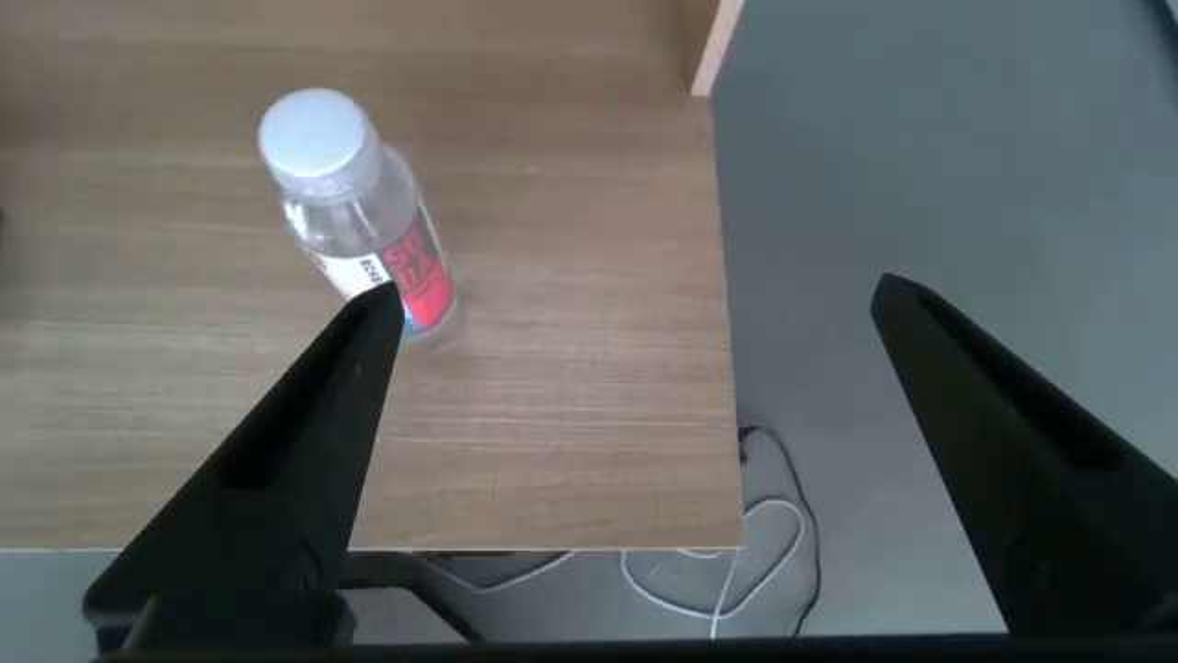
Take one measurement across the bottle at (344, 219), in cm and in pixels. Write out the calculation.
Actual span ≈ 5.3 cm
Edge pixels: (296, 238), (418, 190)
Span in pixels = √((418 - 296)² + (238 - 190)²) = 131 px
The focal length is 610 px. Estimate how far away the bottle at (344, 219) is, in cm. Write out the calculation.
Distance from the camera = focal length × actual span / span in pixels = 610 × 5.3 / 131 = 24.7 cm
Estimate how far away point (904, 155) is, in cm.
139.2
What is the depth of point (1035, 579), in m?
0.075
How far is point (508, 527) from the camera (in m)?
0.357
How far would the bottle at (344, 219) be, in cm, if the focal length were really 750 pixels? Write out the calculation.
Distance from the camera = focal length × actual span / span in pixels = 750 × 5.3 / 131 = 30.3 cm
